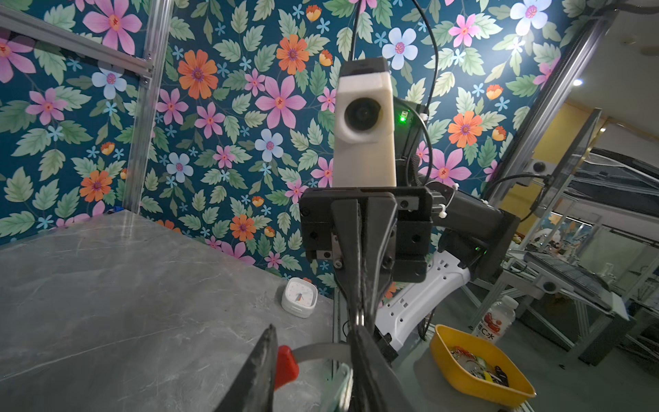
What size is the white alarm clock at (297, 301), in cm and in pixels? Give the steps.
Actual size ≈ 9.0 cm
Opposite edges: (292, 313), (307, 281)
Apparent size = √((307 - 292)² + (313 - 281)²) = 35 px
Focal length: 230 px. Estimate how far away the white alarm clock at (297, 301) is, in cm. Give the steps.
Distance = focal length · actual size / apparent size = 230 · 9.0 / 35 = 59.1 cm
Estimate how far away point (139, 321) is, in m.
0.432
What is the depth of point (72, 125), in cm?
52.2
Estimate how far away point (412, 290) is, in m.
0.434
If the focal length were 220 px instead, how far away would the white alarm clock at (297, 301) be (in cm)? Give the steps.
Distance = focal length · actual size / apparent size = 220 · 9.0 / 35 = 56.6 cm
